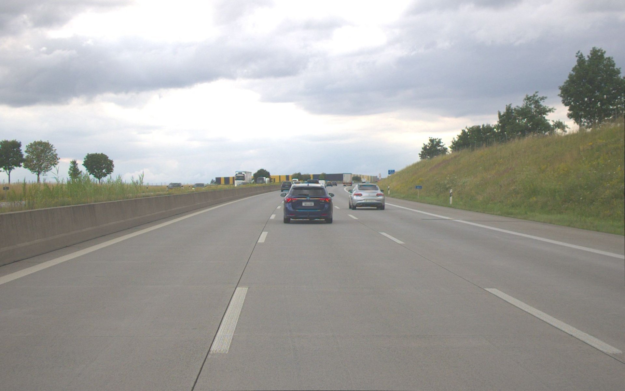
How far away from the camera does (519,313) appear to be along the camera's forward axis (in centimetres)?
1280

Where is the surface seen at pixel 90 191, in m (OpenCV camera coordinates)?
(-6.20, -0.01, 31.51)

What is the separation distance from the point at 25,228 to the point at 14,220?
789 millimetres

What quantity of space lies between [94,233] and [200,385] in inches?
796

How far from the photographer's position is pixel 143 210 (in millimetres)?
37412

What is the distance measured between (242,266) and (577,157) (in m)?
54.6

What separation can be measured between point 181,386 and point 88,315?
4535mm

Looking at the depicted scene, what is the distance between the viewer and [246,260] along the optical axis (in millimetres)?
21201

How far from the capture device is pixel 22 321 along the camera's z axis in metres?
12.0

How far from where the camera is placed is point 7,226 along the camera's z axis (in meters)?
20.0

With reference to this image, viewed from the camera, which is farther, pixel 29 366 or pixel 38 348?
pixel 38 348

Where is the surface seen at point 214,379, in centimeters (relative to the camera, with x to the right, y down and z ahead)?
(-74, 143, 854)

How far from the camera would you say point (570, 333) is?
11140mm

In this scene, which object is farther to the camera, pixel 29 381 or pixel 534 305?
pixel 534 305

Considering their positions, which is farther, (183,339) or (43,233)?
(43,233)

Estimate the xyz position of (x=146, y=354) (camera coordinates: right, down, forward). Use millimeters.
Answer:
(-1443, 1420, 9805)

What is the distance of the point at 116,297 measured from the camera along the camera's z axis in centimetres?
1448

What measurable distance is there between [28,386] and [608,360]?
4.80 m

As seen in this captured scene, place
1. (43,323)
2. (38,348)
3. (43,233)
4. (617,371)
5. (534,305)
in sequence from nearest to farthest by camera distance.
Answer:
(617,371) → (38,348) → (43,323) → (534,305) → (43,233)

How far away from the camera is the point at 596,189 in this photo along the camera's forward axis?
176ft

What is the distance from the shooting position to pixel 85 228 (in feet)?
89.2

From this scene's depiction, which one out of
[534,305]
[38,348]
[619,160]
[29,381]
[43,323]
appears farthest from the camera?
[619,160]

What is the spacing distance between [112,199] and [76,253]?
10.3 meters
